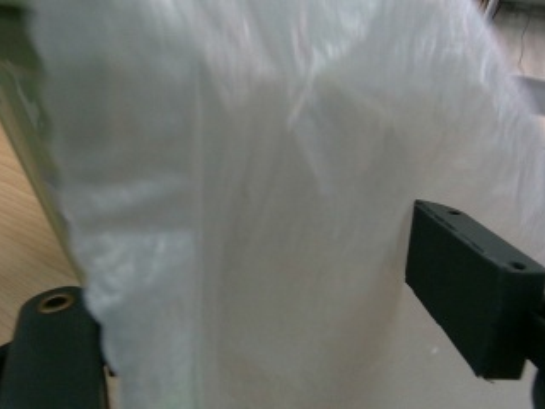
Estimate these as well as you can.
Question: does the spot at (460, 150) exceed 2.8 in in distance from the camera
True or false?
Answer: true

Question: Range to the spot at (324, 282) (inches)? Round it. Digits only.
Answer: 4

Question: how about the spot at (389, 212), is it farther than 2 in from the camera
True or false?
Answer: true

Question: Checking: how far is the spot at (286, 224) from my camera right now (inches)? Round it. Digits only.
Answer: 4

